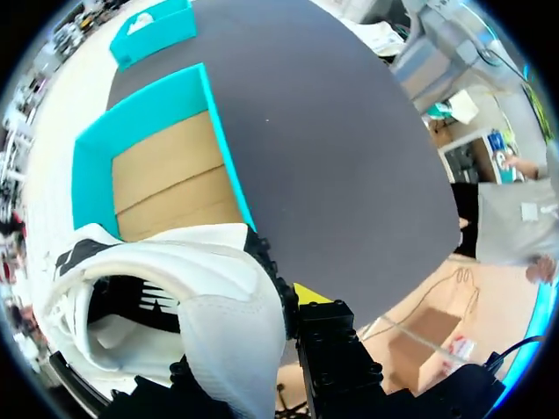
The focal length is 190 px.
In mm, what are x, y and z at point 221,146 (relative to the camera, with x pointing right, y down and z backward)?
(-70, -76, -207)

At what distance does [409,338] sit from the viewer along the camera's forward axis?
3.381ft

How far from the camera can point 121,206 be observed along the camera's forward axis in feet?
0.98

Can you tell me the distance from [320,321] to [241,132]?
36.8 cm

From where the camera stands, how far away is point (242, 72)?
37.8 centimetres

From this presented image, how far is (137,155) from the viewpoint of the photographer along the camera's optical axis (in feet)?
1.04

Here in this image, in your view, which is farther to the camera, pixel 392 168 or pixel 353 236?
pixel 392 168

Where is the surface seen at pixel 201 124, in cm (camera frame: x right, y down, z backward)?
(-16.5, -18.3, -34.3)

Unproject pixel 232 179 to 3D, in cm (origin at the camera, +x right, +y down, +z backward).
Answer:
(-5.3, -3.4, -20.4)

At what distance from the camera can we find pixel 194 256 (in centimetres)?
7.2

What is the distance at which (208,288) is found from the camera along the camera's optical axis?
0.198ft

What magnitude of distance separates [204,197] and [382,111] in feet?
1.70

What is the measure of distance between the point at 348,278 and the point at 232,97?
47.4 cm

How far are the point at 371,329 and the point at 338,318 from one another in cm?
153.3

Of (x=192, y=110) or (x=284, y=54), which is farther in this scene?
(x=284, y=54)

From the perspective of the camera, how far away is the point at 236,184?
0.20 metres

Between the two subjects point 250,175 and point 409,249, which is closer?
point 250,175

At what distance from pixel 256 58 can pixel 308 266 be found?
0.55 metres

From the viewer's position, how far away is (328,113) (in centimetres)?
39.0

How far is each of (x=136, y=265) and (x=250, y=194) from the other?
0.29 metres

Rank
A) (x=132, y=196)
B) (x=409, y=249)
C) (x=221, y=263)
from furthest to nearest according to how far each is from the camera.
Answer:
(x=409, y=249), (x=132, y=196), (x=221, y=263)

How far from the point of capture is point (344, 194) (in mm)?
370

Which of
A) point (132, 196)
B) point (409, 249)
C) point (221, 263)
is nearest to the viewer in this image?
point (221, 263)
